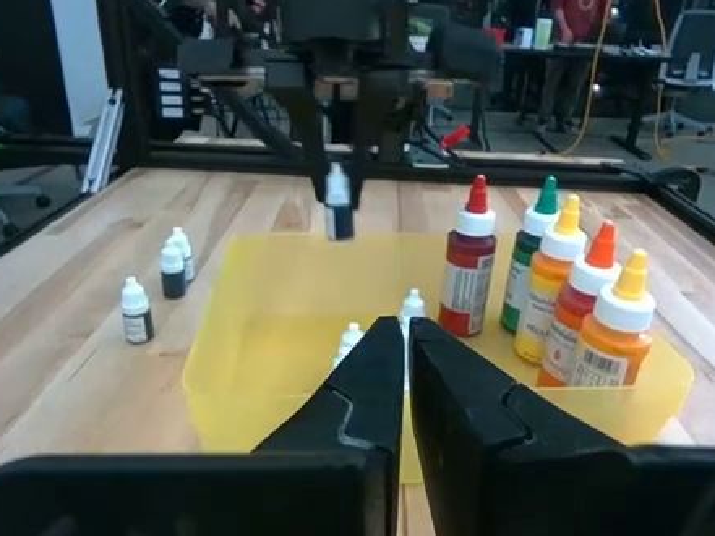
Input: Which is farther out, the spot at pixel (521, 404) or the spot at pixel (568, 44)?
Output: the spot at pixel (568, 44)
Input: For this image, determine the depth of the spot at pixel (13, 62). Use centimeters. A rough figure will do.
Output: 266 cm
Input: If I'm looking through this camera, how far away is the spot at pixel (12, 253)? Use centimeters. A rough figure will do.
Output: 50 cm
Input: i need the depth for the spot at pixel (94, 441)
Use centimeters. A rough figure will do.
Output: 30 cm
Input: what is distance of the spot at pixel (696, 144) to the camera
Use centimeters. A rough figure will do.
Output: 486 cm
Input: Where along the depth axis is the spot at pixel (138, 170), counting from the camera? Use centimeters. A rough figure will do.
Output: 74 cm
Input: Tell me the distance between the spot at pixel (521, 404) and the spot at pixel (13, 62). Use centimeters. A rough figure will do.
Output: 331 cm
